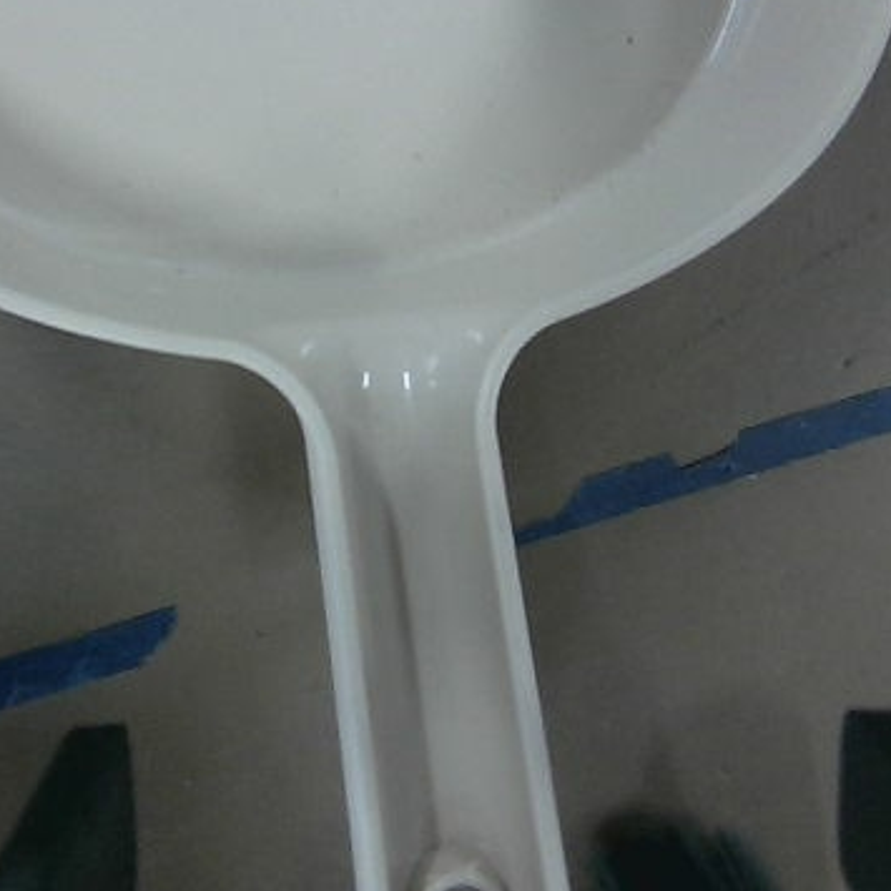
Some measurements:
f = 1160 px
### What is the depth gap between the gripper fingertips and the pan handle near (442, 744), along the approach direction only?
1.2cm

